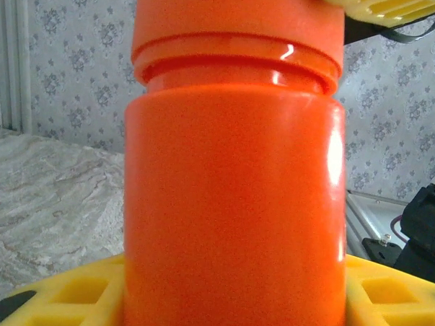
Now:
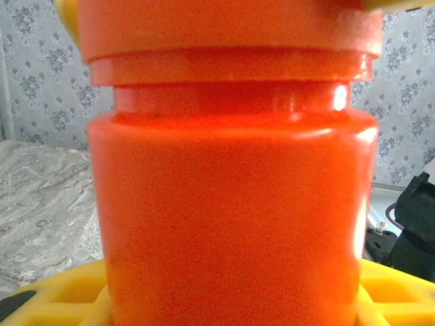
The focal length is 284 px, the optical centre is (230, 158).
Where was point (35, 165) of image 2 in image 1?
[52, 159]
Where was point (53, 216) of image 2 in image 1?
[68, 207]
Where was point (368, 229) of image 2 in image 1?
[373, 240]
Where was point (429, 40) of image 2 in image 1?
out of view
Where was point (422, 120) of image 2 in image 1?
[429, 136]
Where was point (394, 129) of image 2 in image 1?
[401, 144]
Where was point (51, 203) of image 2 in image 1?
[67, 195]
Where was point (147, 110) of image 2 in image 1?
moved
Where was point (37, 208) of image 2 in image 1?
[54, 199]
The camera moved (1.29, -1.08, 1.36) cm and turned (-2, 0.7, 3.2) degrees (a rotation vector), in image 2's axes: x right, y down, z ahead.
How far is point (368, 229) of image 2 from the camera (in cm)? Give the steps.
In image 1: (373, 240)
Lens distortion: small
Corrected for the turn = (373, 240) rotated by (2, -0.7, -3.2) degrees = (371, 221)
Parallax in y = 221 − 229 = -8 px, too small to triangulate
Estimated depth ≈ 49.1 cm
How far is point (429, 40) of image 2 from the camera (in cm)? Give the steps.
In image 1: out of view, so can't triangulate
Estimated depth ≈ 58.0 cm
